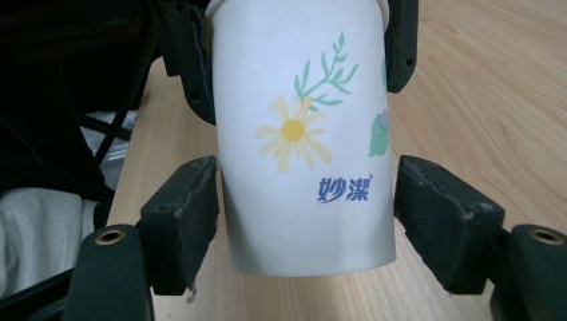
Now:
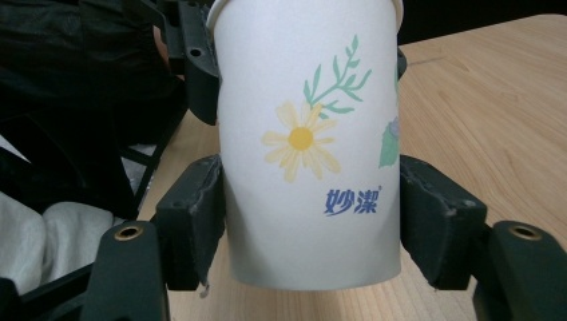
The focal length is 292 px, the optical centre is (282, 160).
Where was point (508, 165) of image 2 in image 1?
[502, 135]
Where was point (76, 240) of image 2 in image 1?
[43, 232]
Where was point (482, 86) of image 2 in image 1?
[471, 50]
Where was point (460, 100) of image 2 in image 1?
[451, 66]
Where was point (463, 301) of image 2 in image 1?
hidden
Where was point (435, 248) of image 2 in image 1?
on the gripper
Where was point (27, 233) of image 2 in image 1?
out of view
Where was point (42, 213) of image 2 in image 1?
out of view
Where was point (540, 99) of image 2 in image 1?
[529, 65]
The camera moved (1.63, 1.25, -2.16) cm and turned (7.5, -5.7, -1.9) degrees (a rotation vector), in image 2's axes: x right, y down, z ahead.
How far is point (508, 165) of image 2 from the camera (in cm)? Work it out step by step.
Match in image 1: (502, 135)
Lens distortion: small
Corrected for the turn = (502, 135) rotated by (-7.5, 5.7, 1.9) degrees = (551, 181)
Shift in x = 551 - 508 = 43 px
Pixels from centre = 551 - 282 = 269 px
Depth = (focal length * move right - pixels from centre * move ahead) / shift = (292 * 1.63 - 269 * (-2.16)) / 43 = (475.96 - (-581.04)) / 43 = 1057 / 43 = 24.6 cm
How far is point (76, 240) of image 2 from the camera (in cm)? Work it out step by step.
Match in image 1: (43, 232)
Lens distortion: small
Corrected for the turn = (43, 232) rotated by (-7.5, 5.7, 1.9) degrees = (77, 260)
Shift in y = 260 - 240 = 20 px
Pixels from centre = 260 - 160 = 100 px
Depth = (focal length * move down - pixels from centre * move ahead) / shift = (292 * 1.25 - 100 * (-2.16)) / 20 = (365 - (-216)) / 20 = 581 / 20 = 29.1 cm
